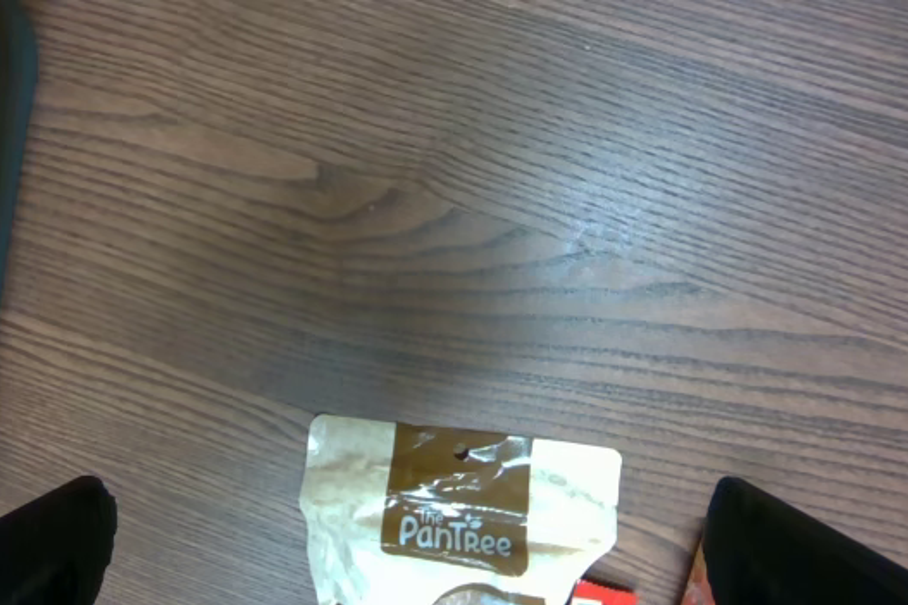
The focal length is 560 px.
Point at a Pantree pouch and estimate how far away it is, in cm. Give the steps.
Location: (460, 517)
Edges: (306, 516), (615, 534)
Size in the image = √((615 − 306)² + (534 − 516)²) = 310 px
Real size ≈ 15.4 cm
Depth = focal length × real size ÷ size in the image = 560 × 15.4 ÷ 310 = 27.8 cm
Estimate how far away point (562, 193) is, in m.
0.259
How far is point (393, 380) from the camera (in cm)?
28.3
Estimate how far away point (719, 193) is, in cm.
25.2
